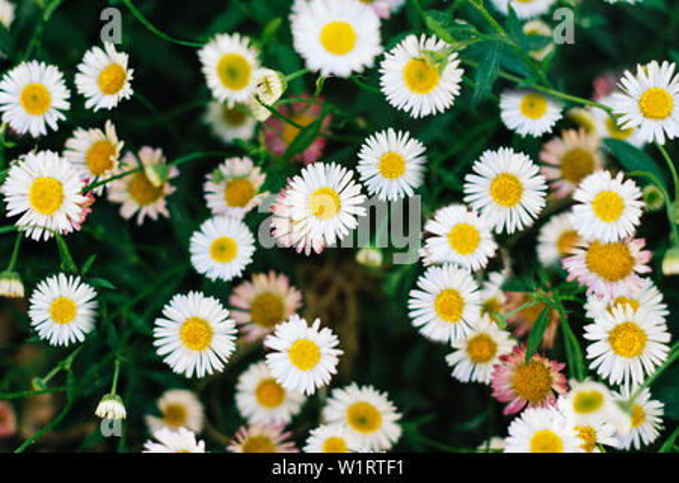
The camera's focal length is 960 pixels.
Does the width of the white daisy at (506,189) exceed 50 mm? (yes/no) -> No
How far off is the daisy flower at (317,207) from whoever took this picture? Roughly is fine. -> 216 mm
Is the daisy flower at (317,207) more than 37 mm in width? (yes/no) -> No
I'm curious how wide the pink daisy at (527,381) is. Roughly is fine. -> 17 mm
